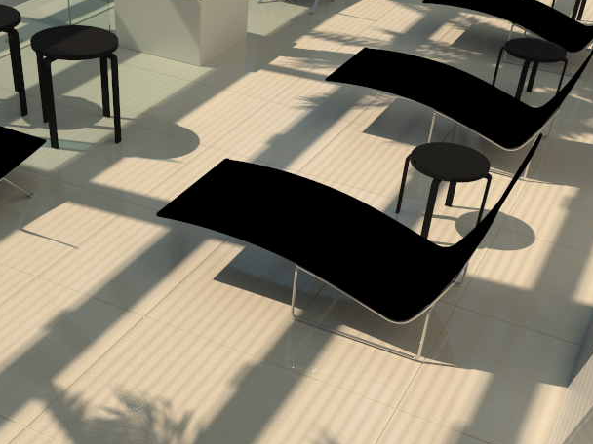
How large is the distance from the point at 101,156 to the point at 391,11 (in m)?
5.02

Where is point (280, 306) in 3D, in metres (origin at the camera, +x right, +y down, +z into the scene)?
(-0.10, 0.53, 5.37)

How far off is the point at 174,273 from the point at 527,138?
3.11m

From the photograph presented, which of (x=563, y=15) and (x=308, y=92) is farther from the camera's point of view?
(x=563, y=15)

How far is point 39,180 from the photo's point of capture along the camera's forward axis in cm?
652

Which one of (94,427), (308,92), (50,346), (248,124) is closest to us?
(94,427)

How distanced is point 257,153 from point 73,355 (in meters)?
2.92

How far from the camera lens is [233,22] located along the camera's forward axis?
918 cm

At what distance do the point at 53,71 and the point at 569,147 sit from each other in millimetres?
4813

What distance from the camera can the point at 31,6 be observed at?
8826mm

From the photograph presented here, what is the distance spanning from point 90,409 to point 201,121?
3760mm

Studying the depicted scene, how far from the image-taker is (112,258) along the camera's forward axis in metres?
5.68

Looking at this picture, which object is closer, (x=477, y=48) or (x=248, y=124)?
(x=248, y=124)

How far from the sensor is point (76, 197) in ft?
20.8

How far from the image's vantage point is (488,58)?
9.54 m

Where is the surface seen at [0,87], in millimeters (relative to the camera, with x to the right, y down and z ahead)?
(-2726, -1227, 7974)

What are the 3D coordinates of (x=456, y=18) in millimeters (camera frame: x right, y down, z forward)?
(1867, -2349, 10672)

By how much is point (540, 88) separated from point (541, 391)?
477 cm

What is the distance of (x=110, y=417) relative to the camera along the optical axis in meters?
4.37

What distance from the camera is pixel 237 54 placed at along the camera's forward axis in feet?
30.0

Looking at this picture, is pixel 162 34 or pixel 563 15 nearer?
pixel 162 34

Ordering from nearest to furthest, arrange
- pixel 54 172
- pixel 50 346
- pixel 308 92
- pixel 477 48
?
pixel 50 346 < pixel 54 172 < pixel 308 92 < pixel 477 48

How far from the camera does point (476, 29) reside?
10.4 meters
